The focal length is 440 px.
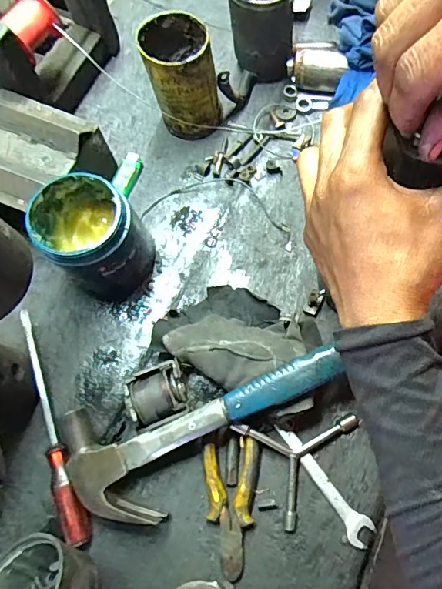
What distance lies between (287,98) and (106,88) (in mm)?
237

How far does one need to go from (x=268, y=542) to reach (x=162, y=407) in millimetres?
168

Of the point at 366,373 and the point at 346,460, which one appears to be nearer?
the point at 366,373

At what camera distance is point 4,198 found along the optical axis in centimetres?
48.4

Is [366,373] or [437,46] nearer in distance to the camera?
[437,46]

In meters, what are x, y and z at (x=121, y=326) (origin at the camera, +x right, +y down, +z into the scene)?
(-0.099, 0.036, 0.505)

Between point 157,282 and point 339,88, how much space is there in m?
0.332

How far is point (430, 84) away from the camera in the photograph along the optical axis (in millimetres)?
179

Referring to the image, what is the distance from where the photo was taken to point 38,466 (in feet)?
1.550

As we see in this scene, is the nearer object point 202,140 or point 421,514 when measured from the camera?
point 421,514

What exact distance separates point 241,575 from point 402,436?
28.0 centimetres

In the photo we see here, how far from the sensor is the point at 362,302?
0.785 ft

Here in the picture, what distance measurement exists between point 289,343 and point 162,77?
31.4cm

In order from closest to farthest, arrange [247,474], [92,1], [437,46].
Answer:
[437,46], [247,474], [92,1]

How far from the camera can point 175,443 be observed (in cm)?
42.4

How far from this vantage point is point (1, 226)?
33.6 cm

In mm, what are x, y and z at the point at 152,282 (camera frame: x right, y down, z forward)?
(-67, -12, 517)

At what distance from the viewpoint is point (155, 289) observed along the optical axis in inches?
20.20

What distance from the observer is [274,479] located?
0.440 m

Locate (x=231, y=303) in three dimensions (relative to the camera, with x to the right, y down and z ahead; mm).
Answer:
(19, 11, 482)

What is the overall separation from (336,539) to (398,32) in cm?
42.4

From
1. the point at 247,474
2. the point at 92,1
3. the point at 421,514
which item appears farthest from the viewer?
the point at 92,1

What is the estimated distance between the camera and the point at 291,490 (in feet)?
1.377
